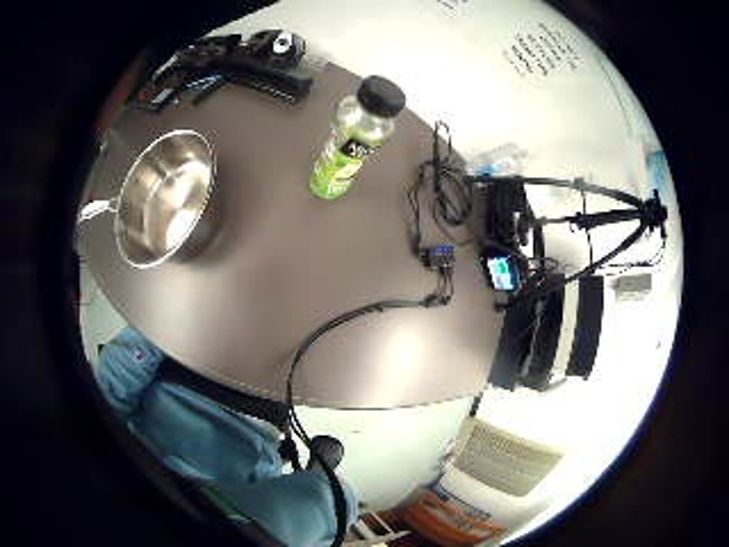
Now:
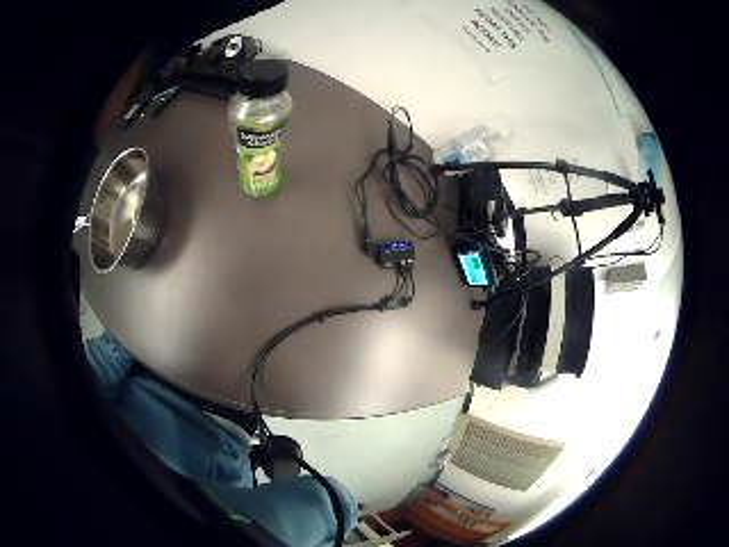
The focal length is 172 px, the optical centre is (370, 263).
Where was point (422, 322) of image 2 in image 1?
[453, 321]
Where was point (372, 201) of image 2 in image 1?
[422, 209]
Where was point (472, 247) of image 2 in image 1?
[501, 253]
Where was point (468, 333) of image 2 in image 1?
[490, 334]
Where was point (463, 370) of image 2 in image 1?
[483, 368]
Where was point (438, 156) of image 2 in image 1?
[470, 168]
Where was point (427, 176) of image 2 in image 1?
[462, 187]
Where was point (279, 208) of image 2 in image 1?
[345, 212]
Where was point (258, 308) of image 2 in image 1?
[325, 305]
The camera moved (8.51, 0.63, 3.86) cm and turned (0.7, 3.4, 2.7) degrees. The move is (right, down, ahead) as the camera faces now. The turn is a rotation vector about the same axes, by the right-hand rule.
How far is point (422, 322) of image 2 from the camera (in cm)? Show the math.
In image 1: (453, 321)
Lens distortion: too large to triangulate
Estimated depth ≈ 39.6 cm
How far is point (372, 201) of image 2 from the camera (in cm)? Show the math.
In image 1: (422, 209)
Lens distortion: small
Corrected for the turn = (422, 209) rotated by (-0.7, -3.4, -2.7) degrees = (408, 210)
Parallax in x = 408 - 372 = 36 px
Pixels from centre = 408 - 370 = 38 px
Depth = (focal length × move right - pixels from centre × move ahead) / parallax = (172 × 8.51 - 38 × 3.86) / 36 = (1463.72 - 146.68) / 36 = 1317.04 / 36 = 36.6 cm
